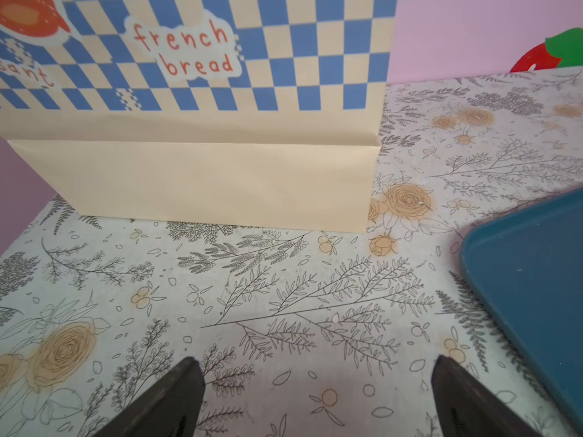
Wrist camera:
In the tool frame, the up-or-down offset from the tool line to the paper bag located at x=203, y=111 is 0.080 metres up.
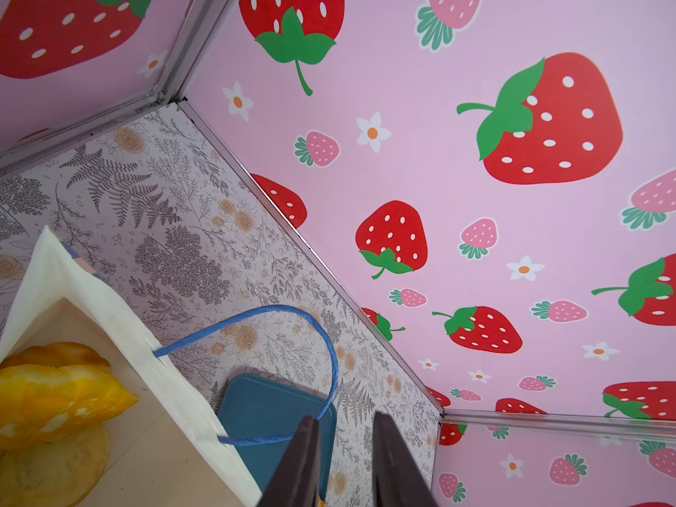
In the tool frame, the up-or-down offset from the tool line to the pale round bun located at x=49, y=474 is 0.209 metres down.
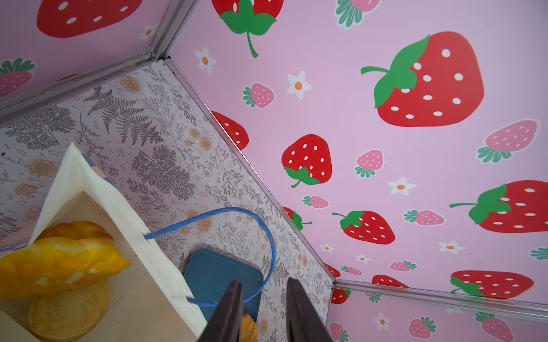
In the tool frame, the up-or-down offset from the tool line to the pale round bun located at x=67, y=312 is 0.194 metres down.
